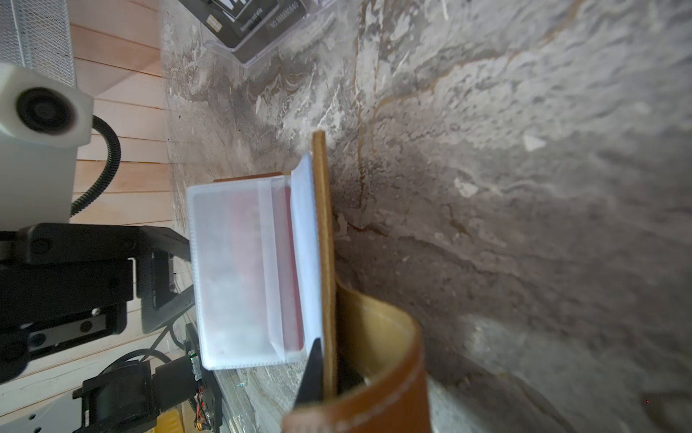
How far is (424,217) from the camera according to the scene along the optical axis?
88 millimetres

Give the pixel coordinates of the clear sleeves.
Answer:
(231,270)

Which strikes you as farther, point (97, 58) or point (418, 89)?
point (97, 58)

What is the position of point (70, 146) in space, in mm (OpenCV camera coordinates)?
(-144, -34, 134)

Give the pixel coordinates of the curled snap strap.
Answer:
[385,337]

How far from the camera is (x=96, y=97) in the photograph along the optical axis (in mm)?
504

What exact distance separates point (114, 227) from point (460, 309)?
197mm

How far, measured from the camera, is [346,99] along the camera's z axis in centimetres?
11.2

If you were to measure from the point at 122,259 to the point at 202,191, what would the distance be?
0.319 feet

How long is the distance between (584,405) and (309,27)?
0.170 metres

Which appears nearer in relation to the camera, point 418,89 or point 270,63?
point 418,89

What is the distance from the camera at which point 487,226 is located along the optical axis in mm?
73

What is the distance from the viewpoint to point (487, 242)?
73mm

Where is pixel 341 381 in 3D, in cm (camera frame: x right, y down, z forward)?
(0.3, 4.6, 7.0)

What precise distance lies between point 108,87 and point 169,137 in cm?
17.9

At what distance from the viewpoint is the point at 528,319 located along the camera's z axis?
0.220 feet

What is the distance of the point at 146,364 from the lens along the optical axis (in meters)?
0.372

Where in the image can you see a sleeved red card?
(294, 262)

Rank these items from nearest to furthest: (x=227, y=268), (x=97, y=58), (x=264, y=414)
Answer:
(x=227, y=268) → (x=264, y=414) → (x=97, y=58)

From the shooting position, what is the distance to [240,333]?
0.383 ft
